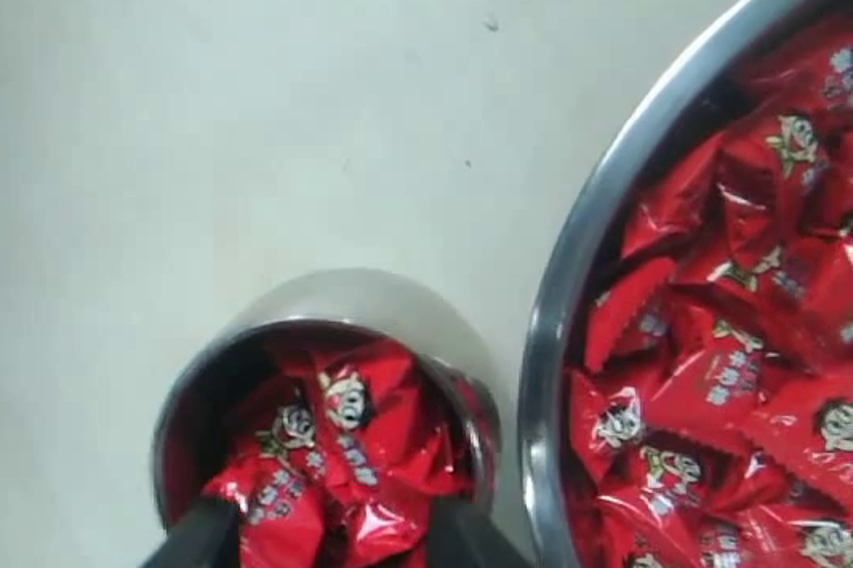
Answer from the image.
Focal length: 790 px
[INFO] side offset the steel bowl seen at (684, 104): Right 0.074 meters.
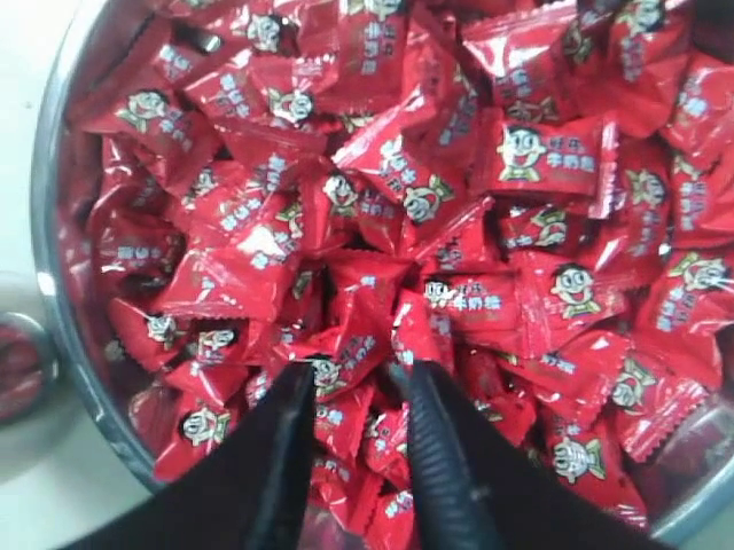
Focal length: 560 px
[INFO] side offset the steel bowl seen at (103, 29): Left 0.082 meters.
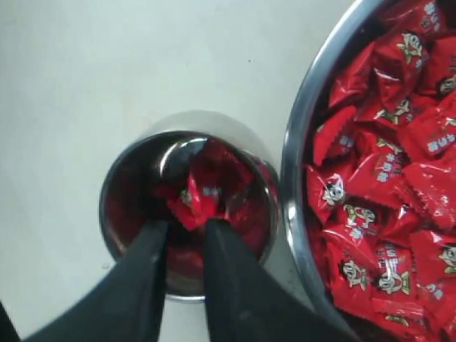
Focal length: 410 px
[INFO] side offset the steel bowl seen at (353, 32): Right 0.072 meters.
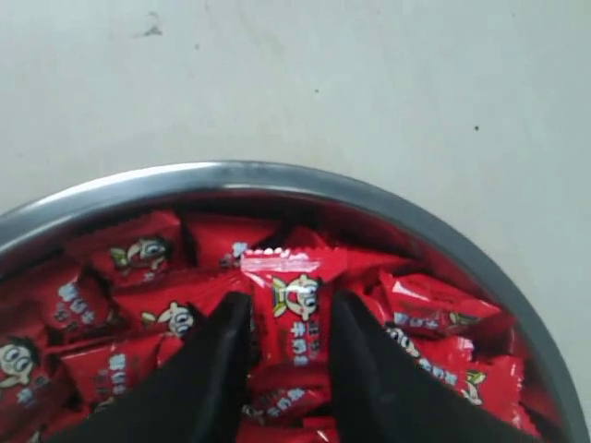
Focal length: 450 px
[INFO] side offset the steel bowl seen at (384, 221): Right 0.027 meters.
